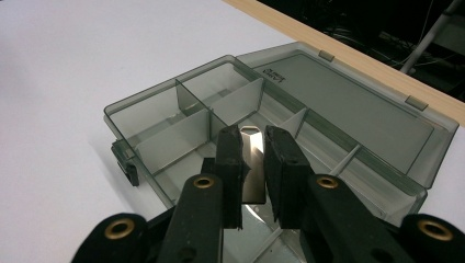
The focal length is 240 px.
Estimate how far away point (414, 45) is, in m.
1.43
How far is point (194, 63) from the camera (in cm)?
29.4
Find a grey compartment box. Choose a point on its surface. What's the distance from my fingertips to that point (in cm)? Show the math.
Where the fingertips would meet: pixel (250, 149), depth ≈ 11.2 cm
Grey compartment box: pixel (373, 138), depth ≈ 22.9 cm
Ahead = object depth − fingertip depth = 22.9 − 11.2 = 11.7 cm
Right of the fingertips ≈ 12.8 cm
Down from the fingertips ≈ -0.2 cm
Total distance = √(ahead² + right² + down²) = √(11.7² + 12.8² + (-0.2)²) = 17.3 cm
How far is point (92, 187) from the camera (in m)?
0.18
